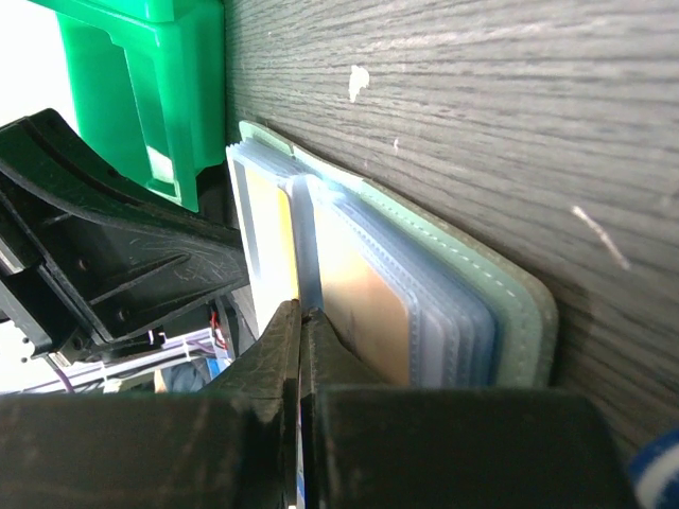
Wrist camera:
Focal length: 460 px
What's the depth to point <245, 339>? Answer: 38.2 cm
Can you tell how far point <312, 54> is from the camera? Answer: 12.2 cm
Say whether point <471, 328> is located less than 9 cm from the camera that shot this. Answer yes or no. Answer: yes
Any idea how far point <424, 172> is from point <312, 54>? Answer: 5.6 cm
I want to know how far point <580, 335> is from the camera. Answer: 6.2 cm
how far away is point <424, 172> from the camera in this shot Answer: 8.7 cm
